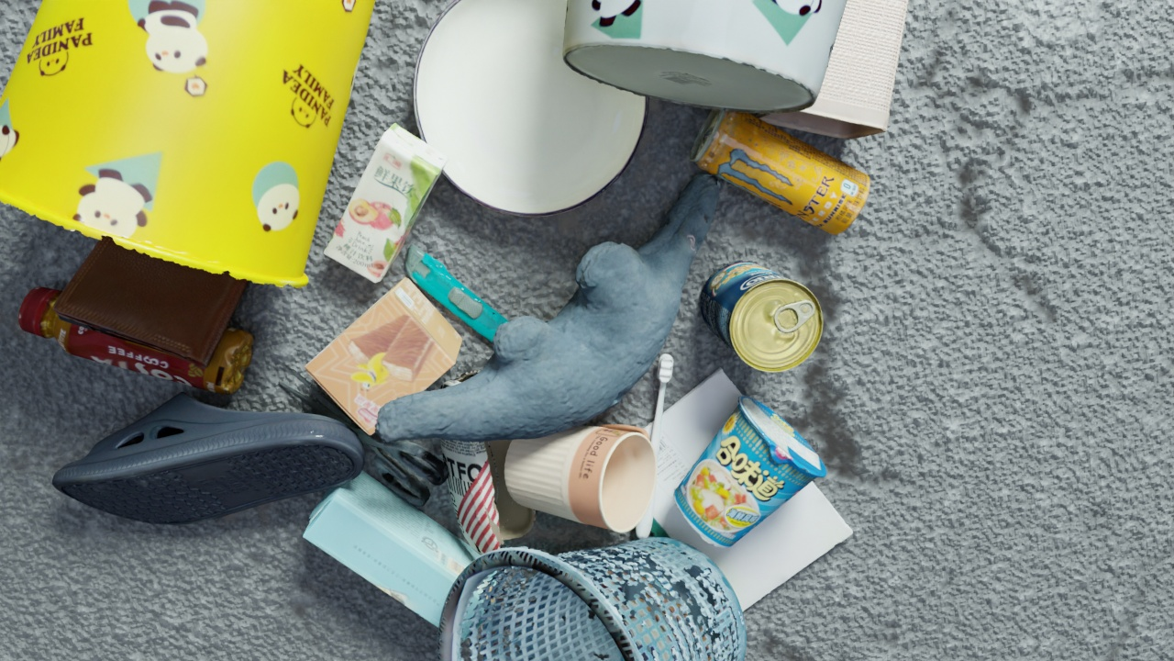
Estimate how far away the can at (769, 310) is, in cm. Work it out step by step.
Edge pixels: (717, 271), (807, 358)
True size across the view: about 10.6 cm
Size in the image = sqrt((807 - 717)^2 + (358 - 271)^2) = 125 px
Focal length: about 840 px
Depth = focal length * true size / size in the image = 840 * 10.6 / 125 = 71.2 cm
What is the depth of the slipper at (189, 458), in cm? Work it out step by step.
Edge pixels: (60, 490), (337, 420)
True size across the view: about 24.4 cm
Size in the image = sqrt((337 - 60)^2 + (490 - 420)^2) = 286 px
Depth = focal length * true size / size in the image = 840 * 24.4 / 286 = 71.7 cm
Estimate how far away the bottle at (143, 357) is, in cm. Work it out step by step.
Edge pixels: (19, 316), (248, 366)
True size across the view: about 19.8 cm
Size in the image = sqrt((248 - 19)^2 + (366 - 316)^2) = 234 px
Depth = focal length * true size / size in the image = 840 * 19.8 / 234 = 71.1 cm
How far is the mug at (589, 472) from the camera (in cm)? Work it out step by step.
Edge pixels: (504, 479), (655, 479)
True size across the view: about 13.1 cm
Size in the image = 655 - 504 = 151 px
Depth = focal length * true size / size in the image = 840 * 13.1 / 151 = 72.9 cm
